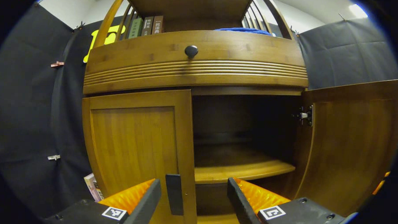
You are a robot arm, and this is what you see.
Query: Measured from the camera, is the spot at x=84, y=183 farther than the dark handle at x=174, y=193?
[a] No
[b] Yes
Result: b
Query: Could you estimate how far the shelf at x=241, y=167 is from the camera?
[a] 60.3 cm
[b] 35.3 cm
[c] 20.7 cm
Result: b
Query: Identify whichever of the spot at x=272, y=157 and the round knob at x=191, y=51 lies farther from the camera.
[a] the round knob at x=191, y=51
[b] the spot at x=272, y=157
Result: b
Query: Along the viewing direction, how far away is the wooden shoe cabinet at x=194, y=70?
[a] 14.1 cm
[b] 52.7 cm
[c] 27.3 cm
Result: c
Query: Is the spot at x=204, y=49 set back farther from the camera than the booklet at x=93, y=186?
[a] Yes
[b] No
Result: b
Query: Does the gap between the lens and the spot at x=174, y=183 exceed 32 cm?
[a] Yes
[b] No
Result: b
